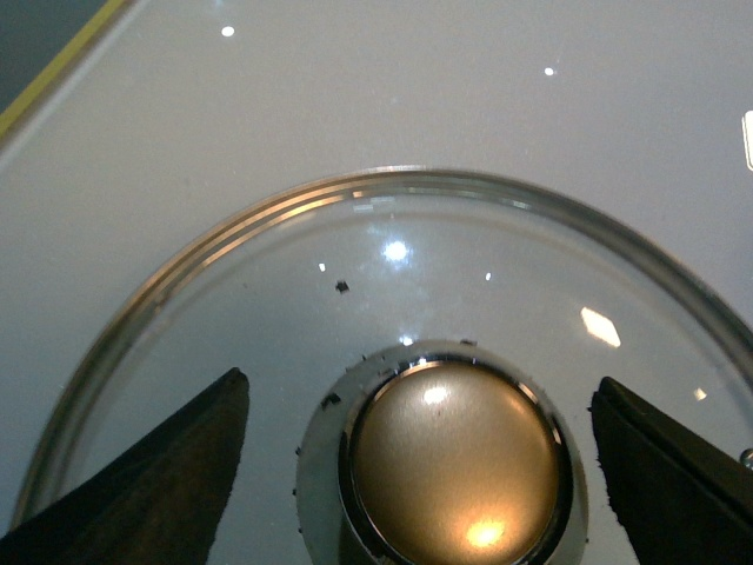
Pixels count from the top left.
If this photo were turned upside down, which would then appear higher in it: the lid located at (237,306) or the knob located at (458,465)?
the knob
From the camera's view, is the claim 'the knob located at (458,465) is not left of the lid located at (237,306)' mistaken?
no
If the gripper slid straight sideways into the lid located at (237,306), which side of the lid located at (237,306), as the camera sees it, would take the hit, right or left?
right
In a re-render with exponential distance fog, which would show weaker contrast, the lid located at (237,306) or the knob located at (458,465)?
the lid
